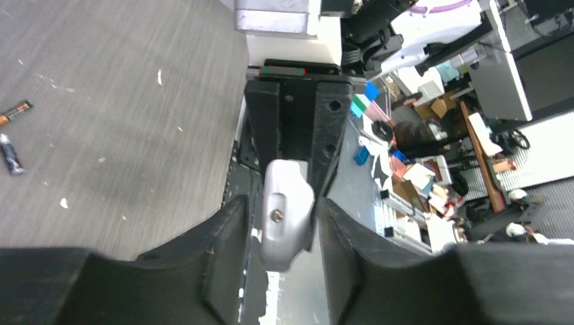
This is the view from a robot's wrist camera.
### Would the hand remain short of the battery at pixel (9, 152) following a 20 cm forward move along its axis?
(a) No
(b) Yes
(a)

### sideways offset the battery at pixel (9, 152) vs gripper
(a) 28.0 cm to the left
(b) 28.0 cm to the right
(a)

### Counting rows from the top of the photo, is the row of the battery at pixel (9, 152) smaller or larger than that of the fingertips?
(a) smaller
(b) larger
(a)

